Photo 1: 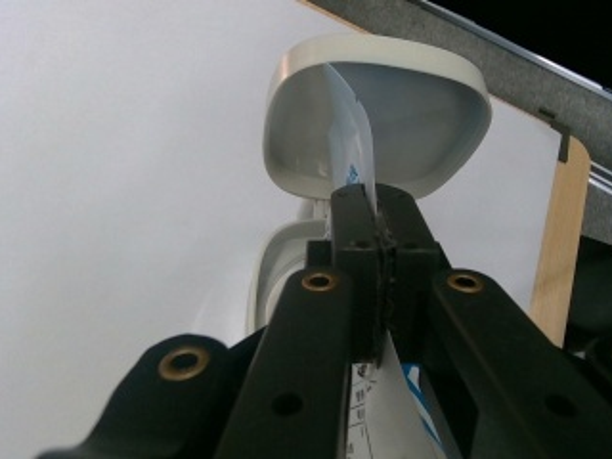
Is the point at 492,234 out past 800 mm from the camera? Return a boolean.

false

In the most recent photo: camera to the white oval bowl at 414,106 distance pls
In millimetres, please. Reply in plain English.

About 133 mm from the camera.

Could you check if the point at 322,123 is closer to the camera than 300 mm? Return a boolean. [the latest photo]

true

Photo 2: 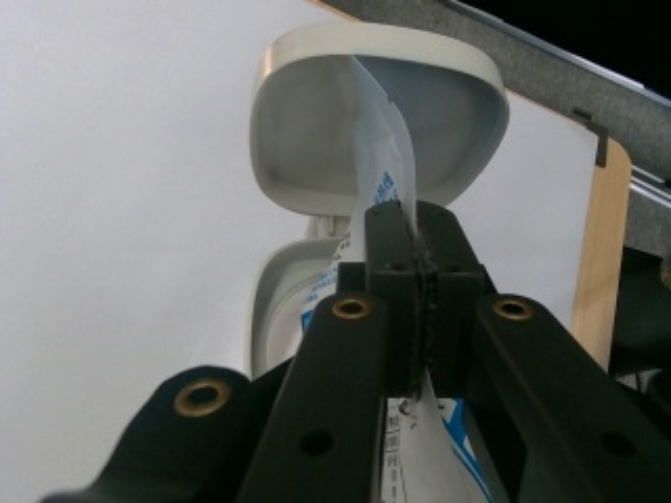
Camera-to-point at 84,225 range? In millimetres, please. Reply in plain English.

About 269 mm from the camera.

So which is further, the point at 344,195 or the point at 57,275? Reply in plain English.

The point at 57,275 is farther.

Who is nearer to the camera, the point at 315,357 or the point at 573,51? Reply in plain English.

It's the point at 315,357.

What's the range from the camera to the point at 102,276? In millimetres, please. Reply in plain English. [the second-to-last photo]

Approximately 257 mm.

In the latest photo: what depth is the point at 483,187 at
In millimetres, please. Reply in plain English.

Roughly 324 mm from the viewpoint.

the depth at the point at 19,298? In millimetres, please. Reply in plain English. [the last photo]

I'd estimate 249 mm.

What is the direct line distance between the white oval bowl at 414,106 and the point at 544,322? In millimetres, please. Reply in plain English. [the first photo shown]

approx 248 mm

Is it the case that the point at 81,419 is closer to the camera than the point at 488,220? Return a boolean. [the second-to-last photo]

true

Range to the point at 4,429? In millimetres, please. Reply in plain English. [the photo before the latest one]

About 221 mm.

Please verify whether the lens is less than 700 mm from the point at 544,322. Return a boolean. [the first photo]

true

